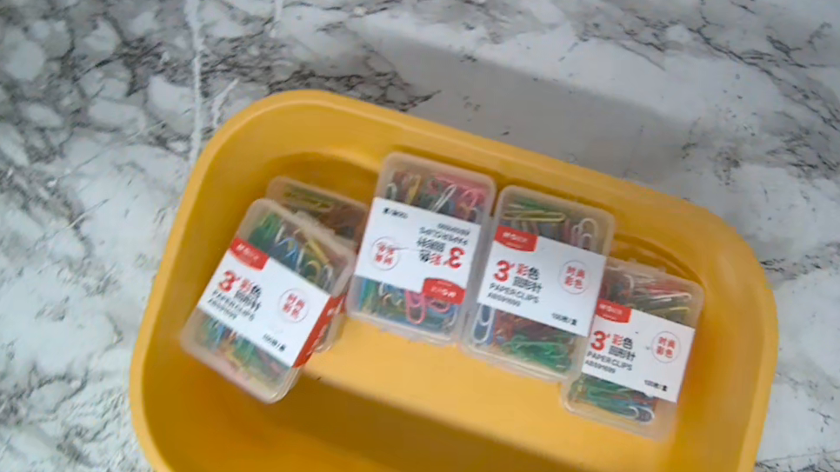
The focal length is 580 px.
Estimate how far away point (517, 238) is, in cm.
24.6
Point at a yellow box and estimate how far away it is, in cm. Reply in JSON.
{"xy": [396, 408], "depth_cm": 29.1}
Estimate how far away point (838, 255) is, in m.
0.29
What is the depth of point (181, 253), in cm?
24.2
